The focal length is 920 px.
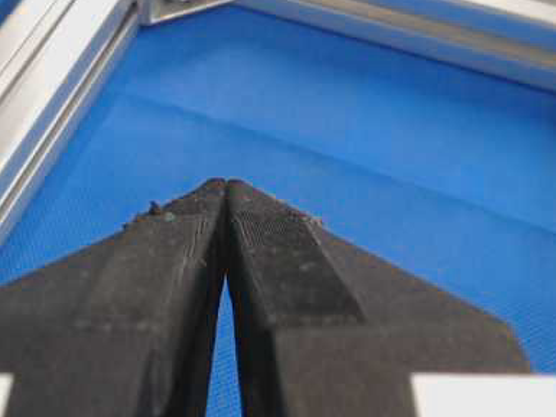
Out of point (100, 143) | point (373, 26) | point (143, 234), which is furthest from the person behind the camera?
point (373, 26)

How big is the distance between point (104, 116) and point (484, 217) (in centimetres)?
12.8

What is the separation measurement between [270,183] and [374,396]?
0.225 m

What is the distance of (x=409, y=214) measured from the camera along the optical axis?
294 millimetres

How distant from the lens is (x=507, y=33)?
1.076 ft

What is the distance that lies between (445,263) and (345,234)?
0.031 metres

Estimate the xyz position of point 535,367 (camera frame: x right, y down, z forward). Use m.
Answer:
(0.072, 0.044, 0.265)

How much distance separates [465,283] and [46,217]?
5.02 inches

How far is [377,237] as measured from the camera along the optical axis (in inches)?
11.27

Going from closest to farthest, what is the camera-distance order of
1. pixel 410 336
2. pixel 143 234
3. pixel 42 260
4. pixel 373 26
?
pixel 410 336 < pixel 143 234 < pixel 42 260 < pixel 373 26

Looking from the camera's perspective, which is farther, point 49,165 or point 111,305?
point 49,165

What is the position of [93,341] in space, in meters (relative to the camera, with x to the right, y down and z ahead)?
(-0.015, 0.011, 0.075)

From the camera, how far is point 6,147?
0.885ft

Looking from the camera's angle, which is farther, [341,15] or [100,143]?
[341,15]

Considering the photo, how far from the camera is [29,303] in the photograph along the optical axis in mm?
83

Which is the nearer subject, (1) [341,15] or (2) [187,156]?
(2) [187,156]

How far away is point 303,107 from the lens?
0.318m

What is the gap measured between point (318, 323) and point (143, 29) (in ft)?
0.883

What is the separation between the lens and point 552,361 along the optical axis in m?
0.266

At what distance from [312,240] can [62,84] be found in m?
0.199

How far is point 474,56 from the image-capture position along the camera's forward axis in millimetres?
333

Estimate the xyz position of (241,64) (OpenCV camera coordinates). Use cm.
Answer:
(-1.3, -5.2, 32.7)

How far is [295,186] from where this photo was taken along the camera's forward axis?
0.295 metres
